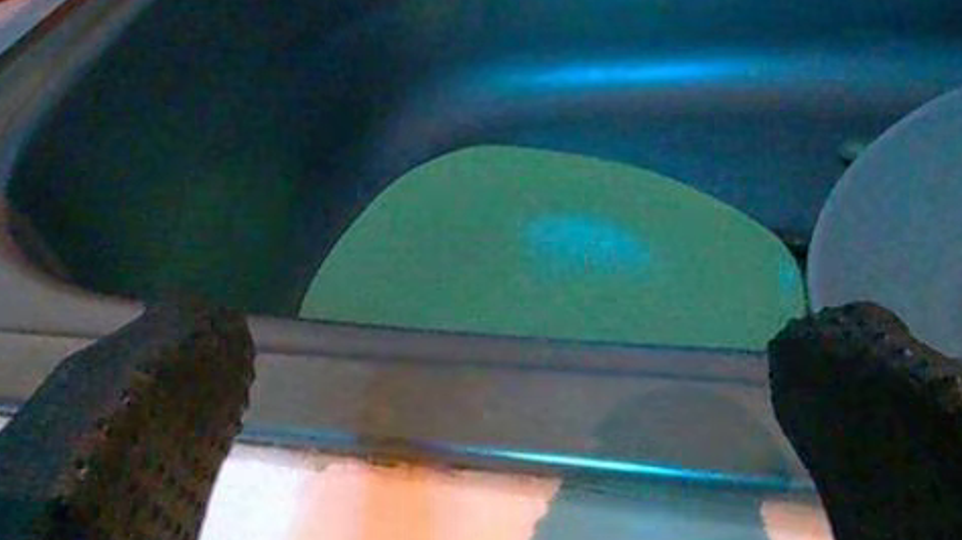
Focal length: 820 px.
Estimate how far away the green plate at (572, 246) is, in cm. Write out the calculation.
True size: about 21.2 cm
Edge pixels: (350, 229), (795, 263)
Size in the image = sqrt((795 - 350)^2 + (263 - 229)^2) = 446 px
Distance = focal length * true size / size in the image = 820 * 21.2 / 446 = 39.0 cm
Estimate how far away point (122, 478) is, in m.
0.068
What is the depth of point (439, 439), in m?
0.127
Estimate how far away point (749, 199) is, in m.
0.388
